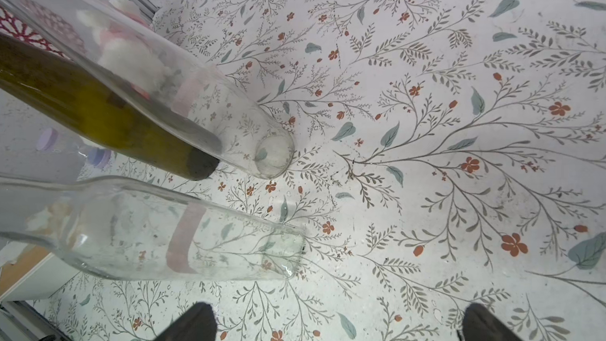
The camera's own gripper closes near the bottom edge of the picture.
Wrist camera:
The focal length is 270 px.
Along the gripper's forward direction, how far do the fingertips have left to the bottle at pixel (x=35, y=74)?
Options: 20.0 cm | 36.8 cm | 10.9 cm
20.0 cm
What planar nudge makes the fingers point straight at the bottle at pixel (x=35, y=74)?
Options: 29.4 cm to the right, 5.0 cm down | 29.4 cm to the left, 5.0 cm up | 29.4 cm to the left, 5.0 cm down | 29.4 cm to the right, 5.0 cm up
29.4 cm to the left, 5.0 cm up
